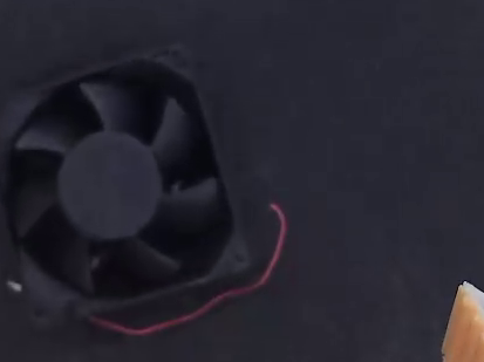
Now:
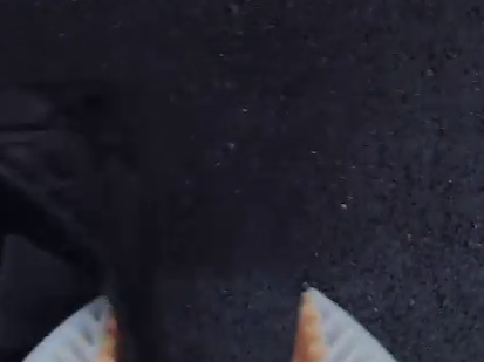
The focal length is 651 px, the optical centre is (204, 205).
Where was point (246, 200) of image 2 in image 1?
[271, 100]
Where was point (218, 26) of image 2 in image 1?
[248, 33]
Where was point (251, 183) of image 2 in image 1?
[272, 92]
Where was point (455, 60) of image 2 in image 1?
[342, 31]
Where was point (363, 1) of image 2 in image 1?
[300, 16]
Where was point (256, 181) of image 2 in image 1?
[274, 91]
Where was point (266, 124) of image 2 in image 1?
[273, 68]
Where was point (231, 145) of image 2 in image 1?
[261, 78]
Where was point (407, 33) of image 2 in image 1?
[320, 24]
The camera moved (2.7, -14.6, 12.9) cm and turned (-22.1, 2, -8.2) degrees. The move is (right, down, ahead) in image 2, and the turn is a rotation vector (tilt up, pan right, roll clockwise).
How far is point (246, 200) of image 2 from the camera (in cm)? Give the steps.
In image 1: (271, 100)
Lens distortion: small
Without the rotation = (271, 100) rotated by (22.1, -2, 8.2) degrees = (293, -177)
Parallax in y = -177 − 200 = -377 px
Pixels from centre = -177 − 205 = -382 px
Depth = (focal length × move down − pixels from centre × move ahead) ÷ parallax = (651 × (-14.6) − (-382) × 12.9) ÷ (-377) = (-9504.6 − (-4927.8)) ÷ (-377) = -4576.8 ÷ (-377) = 12.1 cm
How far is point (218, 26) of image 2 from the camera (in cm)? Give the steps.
In image 1: (248, 33)
Lens distortion: too large to triangulate
Estimated depth ≈ 10.7 cm
